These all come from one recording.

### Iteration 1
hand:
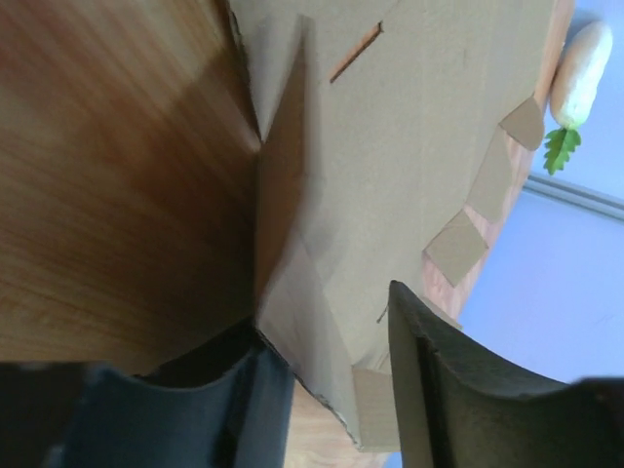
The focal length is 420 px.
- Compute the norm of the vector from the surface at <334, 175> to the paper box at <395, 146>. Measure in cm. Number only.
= 4.5
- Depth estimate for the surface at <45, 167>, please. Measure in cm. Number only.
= 7.0

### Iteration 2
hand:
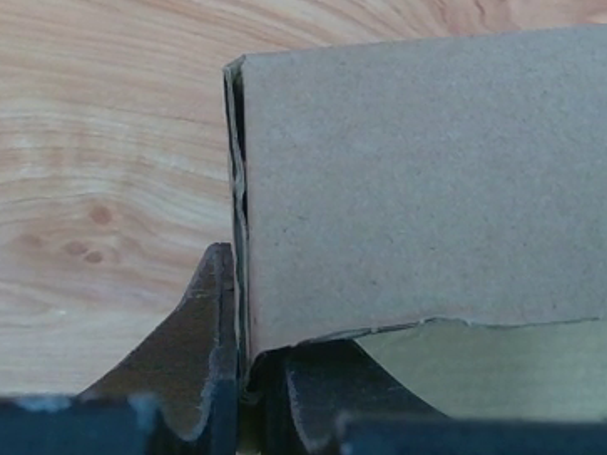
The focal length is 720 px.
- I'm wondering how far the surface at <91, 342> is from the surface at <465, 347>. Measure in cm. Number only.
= 9.5
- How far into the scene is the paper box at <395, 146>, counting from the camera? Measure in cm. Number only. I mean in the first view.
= 17.5
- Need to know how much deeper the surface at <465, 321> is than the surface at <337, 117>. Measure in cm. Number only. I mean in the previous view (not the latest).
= 56.3
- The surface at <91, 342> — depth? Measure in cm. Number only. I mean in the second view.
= 18.1
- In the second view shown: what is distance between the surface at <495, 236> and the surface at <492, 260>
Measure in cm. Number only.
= 0.3
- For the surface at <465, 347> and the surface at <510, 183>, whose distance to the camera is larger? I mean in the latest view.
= surface at <465, 347>
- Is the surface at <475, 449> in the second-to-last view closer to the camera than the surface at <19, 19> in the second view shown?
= Yes.
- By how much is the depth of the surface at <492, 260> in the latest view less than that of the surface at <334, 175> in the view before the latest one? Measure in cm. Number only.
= 5.0
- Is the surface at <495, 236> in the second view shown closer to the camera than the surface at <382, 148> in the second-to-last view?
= Yes.
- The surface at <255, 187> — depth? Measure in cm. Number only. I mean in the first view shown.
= 11.5
